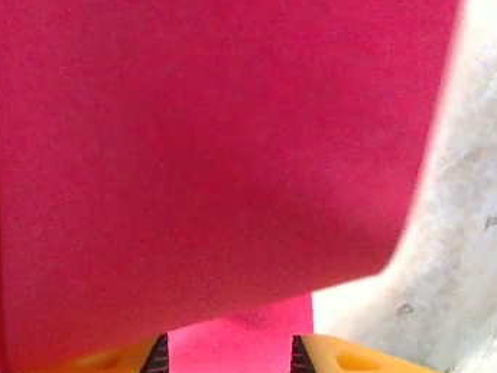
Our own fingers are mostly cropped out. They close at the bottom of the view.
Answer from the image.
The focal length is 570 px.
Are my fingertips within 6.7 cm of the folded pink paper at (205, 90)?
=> Yes.
